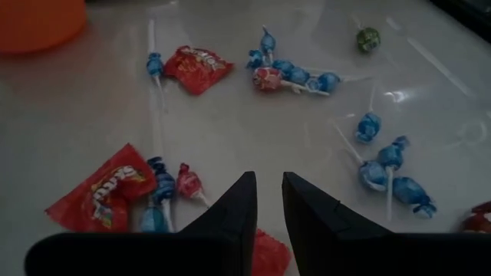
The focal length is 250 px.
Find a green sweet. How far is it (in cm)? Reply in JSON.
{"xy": [367, 37], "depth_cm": 32.1}
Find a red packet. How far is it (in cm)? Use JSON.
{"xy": [90, 210], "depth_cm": 19.1}
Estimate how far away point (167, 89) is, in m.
0.29
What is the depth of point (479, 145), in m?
0.25
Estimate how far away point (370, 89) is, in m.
0.29
